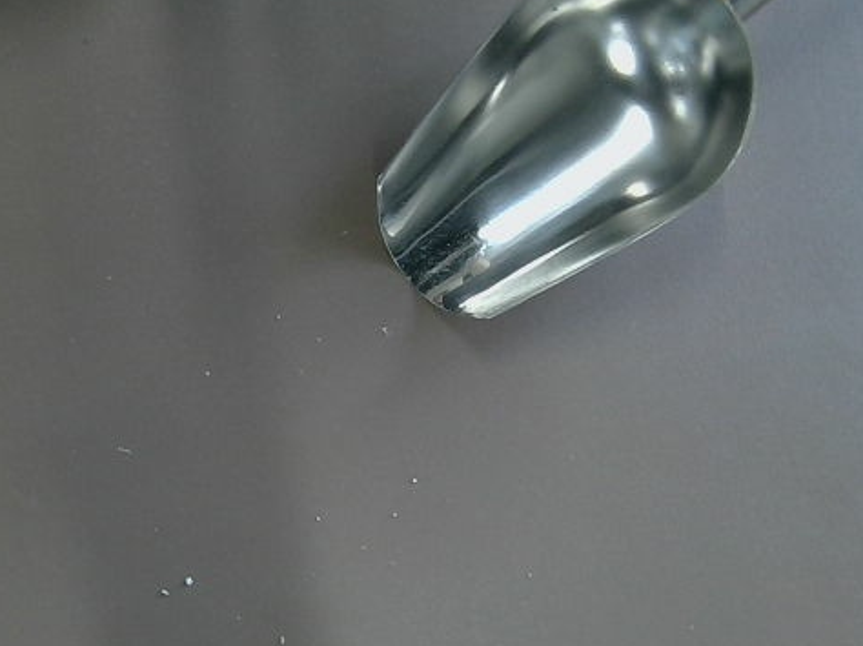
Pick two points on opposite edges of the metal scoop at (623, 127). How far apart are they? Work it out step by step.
True span ≈ 9.4 cm
Opposite edges: (507, 22), (697, 194)
Span in the image = √((697 − 507)² + (194 − 22)²) = 256 px
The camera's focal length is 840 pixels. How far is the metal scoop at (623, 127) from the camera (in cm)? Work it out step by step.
Depth = focal length × true span ÷ span in the image = 840 × 9.4 ÷ 256 = 30.8 cm
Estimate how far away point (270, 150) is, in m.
0.34
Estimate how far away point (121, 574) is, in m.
0.35
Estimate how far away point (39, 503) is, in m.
0.35
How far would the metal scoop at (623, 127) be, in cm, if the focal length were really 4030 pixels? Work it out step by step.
Depth = focal length × true span ÷ span in the image = 4030 × 9.4 ÷ 256 = 148.0 cm
